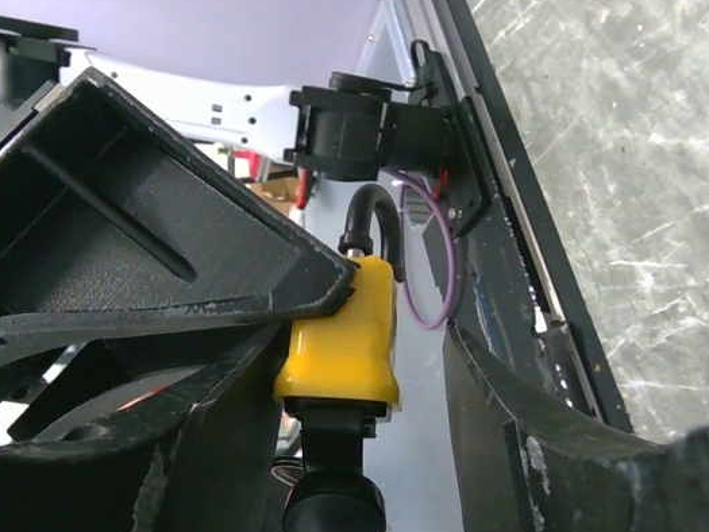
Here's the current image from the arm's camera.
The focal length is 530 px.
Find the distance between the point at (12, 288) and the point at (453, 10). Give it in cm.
Approximately 50.5 centimeters.
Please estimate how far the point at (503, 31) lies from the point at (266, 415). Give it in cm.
Approximately 41.9 centimeters.
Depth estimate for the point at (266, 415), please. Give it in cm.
Approximately 11.7 centimeters.
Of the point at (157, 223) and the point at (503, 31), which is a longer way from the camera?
The point at (503, 31).
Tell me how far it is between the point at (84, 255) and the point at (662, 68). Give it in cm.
Approximately 30.3 centimeters.
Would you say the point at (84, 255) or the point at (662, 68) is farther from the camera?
The point at (662, 68).
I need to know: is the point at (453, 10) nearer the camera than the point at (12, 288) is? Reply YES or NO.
NO.
